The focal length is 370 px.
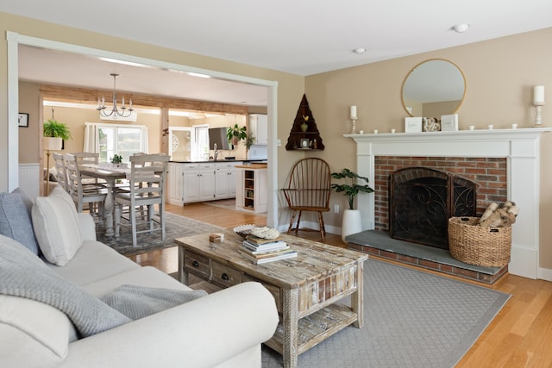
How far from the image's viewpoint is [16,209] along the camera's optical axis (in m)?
2.08

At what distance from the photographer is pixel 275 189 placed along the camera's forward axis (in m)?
5.21

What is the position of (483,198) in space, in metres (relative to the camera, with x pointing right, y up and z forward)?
(2.08, -0.15, 3.73)

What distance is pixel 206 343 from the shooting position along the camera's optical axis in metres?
1.14

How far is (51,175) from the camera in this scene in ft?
24.3

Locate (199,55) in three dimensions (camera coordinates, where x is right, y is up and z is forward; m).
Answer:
(-0.88, 1.49, 4.29)

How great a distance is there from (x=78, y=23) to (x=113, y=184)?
7.03 ft

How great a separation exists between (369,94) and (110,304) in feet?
13.3

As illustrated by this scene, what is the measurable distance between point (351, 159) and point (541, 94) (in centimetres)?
217

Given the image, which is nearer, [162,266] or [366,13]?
[366,13]

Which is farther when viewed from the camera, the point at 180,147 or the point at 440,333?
the point at 180,147

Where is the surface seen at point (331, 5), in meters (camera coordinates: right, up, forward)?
(0.43, 1.38, 2.86)

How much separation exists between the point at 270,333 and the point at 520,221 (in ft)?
10.4

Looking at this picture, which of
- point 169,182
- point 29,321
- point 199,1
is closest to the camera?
point 29,321

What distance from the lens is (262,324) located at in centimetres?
130

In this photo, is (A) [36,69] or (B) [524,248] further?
(A) [36,69]

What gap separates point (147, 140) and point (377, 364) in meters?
11.4

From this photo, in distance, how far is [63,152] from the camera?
34.9 ft

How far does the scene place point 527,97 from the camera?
3.45 meters

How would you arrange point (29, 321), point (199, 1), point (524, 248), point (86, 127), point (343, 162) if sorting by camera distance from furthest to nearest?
point (86, 127)
point (343, 162)
point (524, 248)
point (199, 1)
point (29, 321)

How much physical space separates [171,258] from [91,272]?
6.16ft

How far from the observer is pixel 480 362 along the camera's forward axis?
79.9 inches

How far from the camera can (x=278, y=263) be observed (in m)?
2.25
